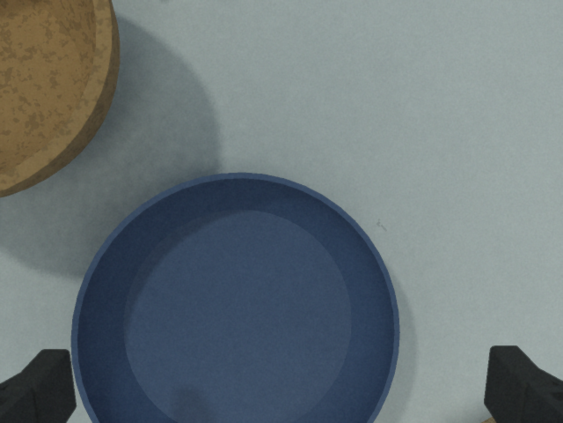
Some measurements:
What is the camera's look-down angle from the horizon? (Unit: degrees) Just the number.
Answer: 84
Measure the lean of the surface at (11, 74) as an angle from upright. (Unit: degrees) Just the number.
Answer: 90
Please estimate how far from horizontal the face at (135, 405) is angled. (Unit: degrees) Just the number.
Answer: 52
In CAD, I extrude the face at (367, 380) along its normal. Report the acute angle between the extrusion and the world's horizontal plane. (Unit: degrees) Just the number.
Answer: 28
